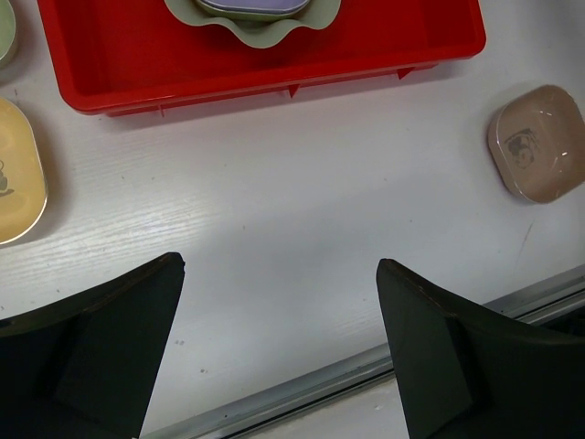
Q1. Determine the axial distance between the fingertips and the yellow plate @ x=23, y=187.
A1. Approximately 0.165 metres.

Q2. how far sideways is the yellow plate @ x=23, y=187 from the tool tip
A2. 0.260 metres to the left.

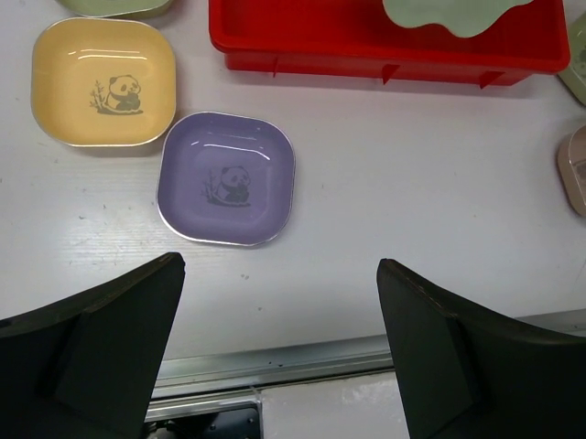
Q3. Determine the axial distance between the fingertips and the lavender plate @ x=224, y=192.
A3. Approximately 0.213 metres.

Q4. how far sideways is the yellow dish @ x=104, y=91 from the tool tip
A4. 0.212 metres to the left.

